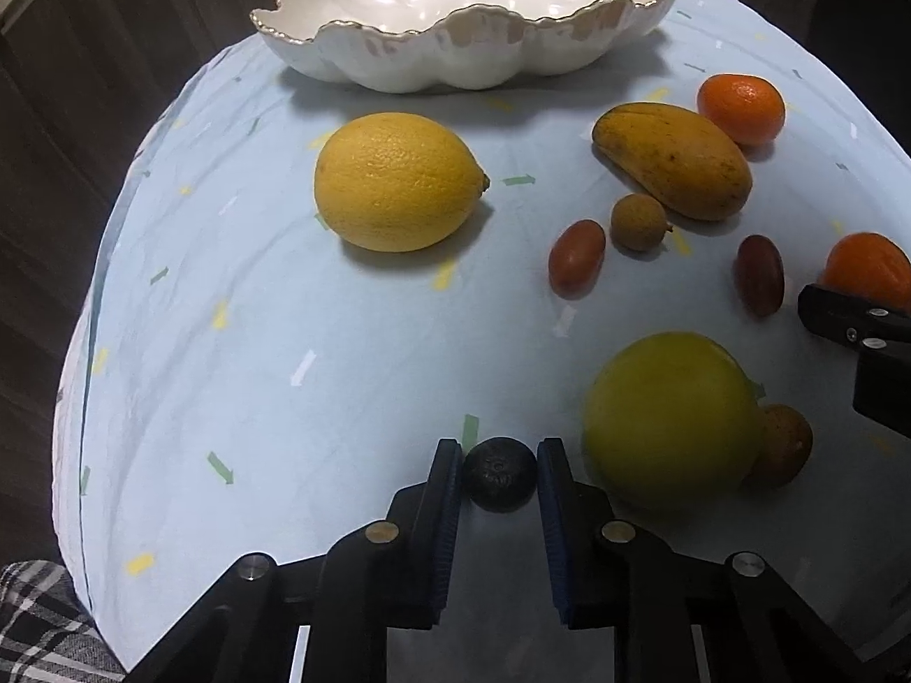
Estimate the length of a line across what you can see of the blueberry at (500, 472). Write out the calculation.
Real size ≈ 2.2 cm
Opposite edges: (500, 436), (500, 513)
Size in the image = 513 − 436 = 77 px
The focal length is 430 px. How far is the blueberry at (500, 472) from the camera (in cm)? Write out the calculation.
Distance = focal length × real size ÷ size in the image = 430 × 2.2 ÷ 77 = 12.3 cm
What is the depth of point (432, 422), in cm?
13.4
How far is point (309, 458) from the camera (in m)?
0.13
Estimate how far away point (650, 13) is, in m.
0.17
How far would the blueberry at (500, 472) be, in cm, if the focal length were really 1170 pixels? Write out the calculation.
Distance = focal length × real size ÷ size in the image = 1170 × 2.2 ÷ 77 = 33.4 cm
